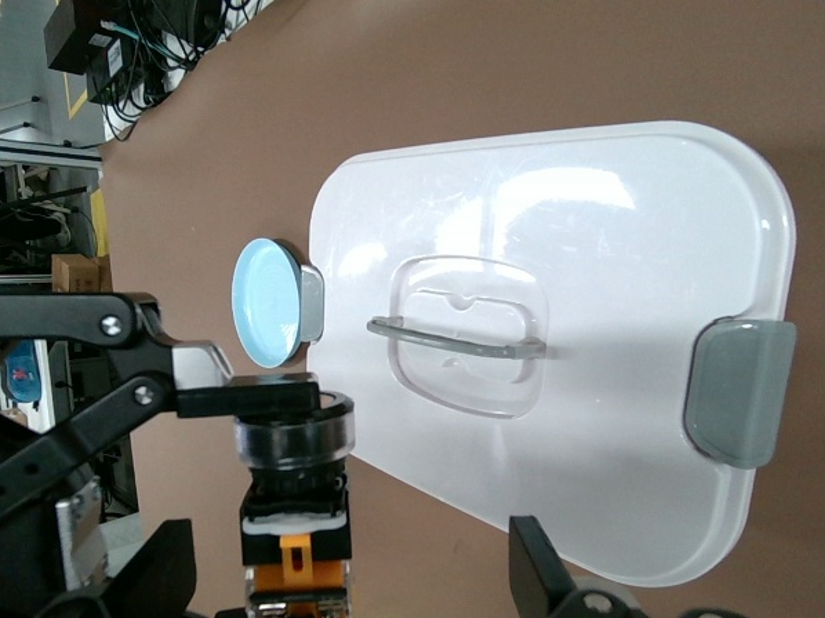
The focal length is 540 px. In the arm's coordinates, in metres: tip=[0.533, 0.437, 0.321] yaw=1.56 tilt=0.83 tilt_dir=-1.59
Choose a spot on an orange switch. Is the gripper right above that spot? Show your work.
Orange switch: pixel (294, 515)
Where the gripper would land: (351, 527)
Error right in the picture ≈ -0.008 m
Error up in the picture ≈ 0.006 m
Picture right, in the arm's axes = (cos(yaw), sin(yaw)) = (cos(1.56), sin(1.56)) = (0.011, 1.000)
Picture up, in the arm's axes = (-sin(yaw), cos(yaw)) = (-1.000, 0.011)
Move = error right × picture right + error up × picture up = -0.008 × (0.011, 1.000) + 0.006 × (-1.000, 0.011) = (-0.006, -0.008) m
New position = tip + move = (0.533, 0.437) + (-0.006, -0.008) = (0.527, 0.429) m
Length of the move = √((-0.006)² + (-0.008)²) = 0.010 m
Lined up (within 0.02 m)? 0.010 < 0.02, so yes
